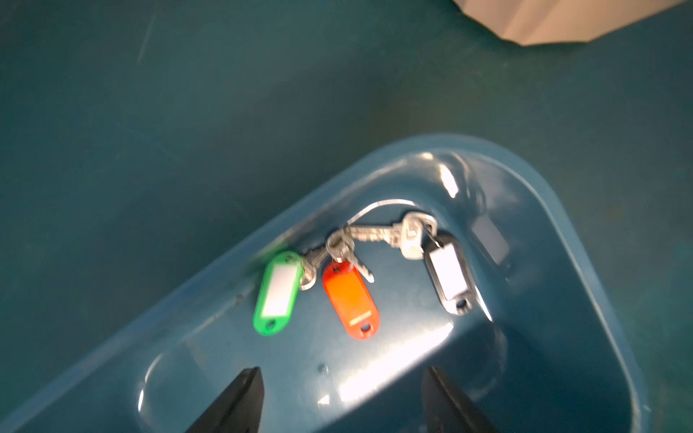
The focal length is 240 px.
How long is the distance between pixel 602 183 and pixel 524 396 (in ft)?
0.41

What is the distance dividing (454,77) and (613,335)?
0.13 m

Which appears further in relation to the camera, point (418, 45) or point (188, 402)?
point (188, 402)

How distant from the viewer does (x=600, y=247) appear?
0.479 ft

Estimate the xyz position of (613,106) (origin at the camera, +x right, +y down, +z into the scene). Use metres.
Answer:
(0.151, -0.065, 0.135)

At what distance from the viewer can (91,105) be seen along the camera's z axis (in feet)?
0.43

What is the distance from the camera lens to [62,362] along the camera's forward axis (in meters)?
0.15

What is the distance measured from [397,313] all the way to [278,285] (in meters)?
0.07

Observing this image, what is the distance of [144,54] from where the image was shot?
0.13 m

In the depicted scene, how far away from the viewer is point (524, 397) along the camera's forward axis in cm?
13.8

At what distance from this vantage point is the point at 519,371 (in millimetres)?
144

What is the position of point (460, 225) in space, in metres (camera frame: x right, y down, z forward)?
(0.067, -0.002, 0.138)

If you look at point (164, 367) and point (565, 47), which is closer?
point (565, 47)

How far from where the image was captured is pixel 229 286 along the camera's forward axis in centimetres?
14.2

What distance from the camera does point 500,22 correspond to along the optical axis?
10.6 centimetres

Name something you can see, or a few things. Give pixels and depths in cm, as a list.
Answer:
- red-tagged key (350, 302): 13.9 cm
- green-tagged key (278, 292): 13.1 cm
- storage box (558, 211): 9.0 cm
- black-tagged key (448, 273): 13.8 cm

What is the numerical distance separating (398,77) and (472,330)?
0.474 feet
